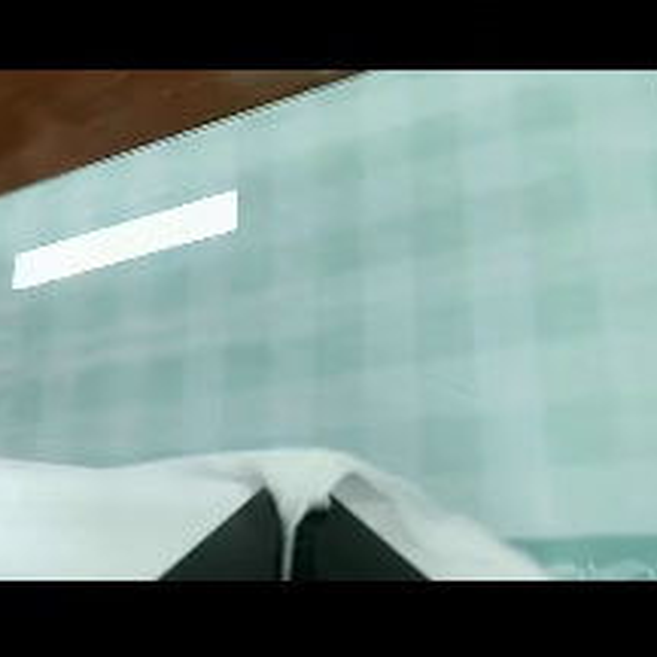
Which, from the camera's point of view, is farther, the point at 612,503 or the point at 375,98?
the point at 375,98

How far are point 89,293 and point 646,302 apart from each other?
447mm

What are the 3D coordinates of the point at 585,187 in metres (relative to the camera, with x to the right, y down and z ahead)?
(0.167, -0.092, 0.474)

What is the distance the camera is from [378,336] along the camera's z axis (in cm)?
49.4

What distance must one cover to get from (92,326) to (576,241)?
39.9 centimetres

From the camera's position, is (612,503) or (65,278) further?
(65,278)

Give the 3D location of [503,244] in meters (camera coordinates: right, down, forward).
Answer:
(0.117, -0.056, 0.481)

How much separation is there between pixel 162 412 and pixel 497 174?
308 millimetres

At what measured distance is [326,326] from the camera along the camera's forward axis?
51.3 cm

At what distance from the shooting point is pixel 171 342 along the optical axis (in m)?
0.566

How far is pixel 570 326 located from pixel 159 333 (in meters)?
0.318

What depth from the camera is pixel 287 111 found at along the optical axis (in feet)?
1.980

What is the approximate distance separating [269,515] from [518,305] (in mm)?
333

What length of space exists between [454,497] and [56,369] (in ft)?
1.227

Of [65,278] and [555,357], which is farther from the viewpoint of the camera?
[65,278]

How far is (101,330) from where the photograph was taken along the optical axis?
60.2 cm

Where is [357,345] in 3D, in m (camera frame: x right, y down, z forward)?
(0.020, 0.012, 0.498)

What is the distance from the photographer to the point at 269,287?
0.541 m

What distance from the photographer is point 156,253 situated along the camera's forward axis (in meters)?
0.601

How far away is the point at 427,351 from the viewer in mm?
476

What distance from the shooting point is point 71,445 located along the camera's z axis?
577mm
